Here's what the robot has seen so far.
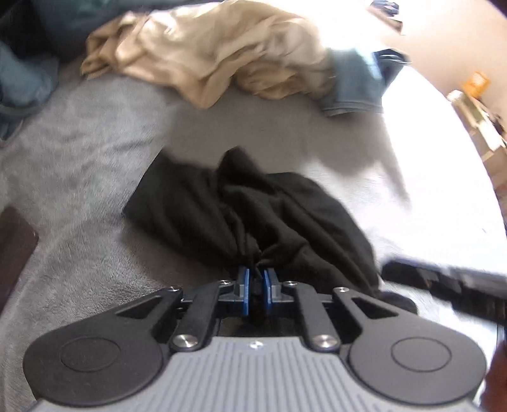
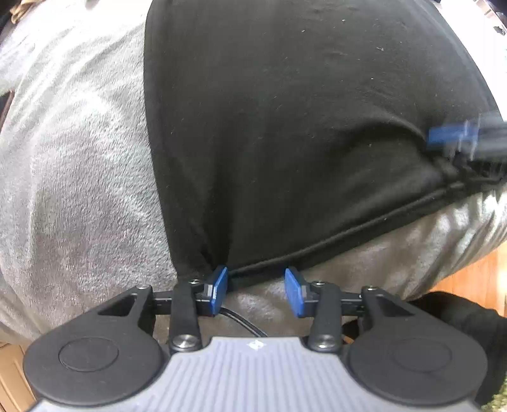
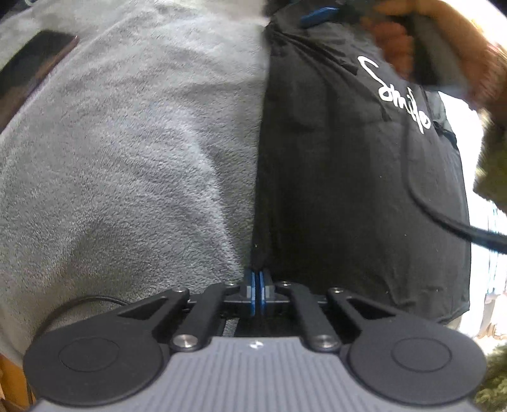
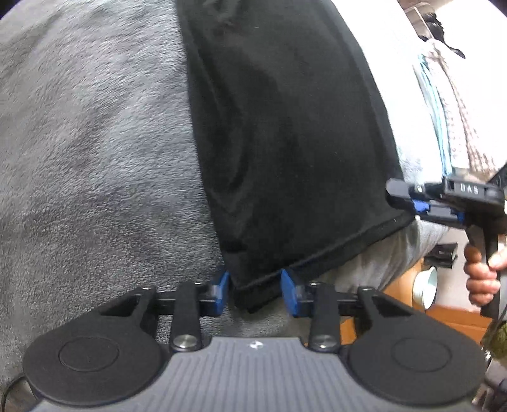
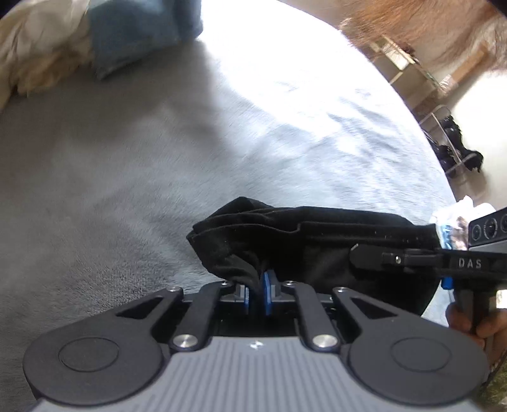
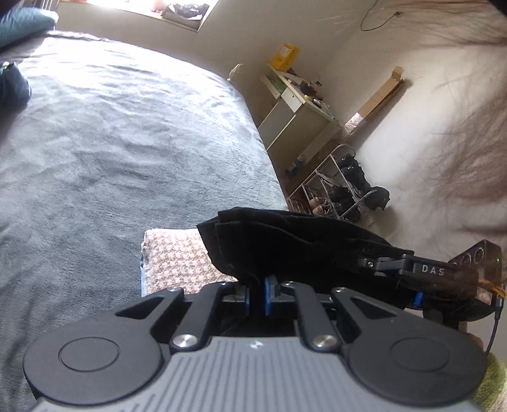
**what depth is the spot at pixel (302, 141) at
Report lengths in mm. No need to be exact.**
1702 mm

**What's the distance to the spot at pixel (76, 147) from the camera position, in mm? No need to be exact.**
424 mm

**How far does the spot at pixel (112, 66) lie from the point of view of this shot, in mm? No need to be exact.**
700 mm

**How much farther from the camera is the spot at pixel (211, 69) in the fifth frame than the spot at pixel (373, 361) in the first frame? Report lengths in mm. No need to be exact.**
286 mm

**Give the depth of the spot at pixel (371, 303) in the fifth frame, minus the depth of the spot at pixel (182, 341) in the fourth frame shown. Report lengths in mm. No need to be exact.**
21 mm

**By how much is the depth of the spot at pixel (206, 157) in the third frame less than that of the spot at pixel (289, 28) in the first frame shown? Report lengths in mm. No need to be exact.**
83 mm

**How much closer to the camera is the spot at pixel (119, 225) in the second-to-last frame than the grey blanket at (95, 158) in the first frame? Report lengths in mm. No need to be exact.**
33 mm

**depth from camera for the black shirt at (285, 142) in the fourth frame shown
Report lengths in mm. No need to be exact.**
173 mm

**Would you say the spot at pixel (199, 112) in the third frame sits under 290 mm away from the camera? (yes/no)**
yes

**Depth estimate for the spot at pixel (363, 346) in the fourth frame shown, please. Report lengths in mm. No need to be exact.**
58 mm

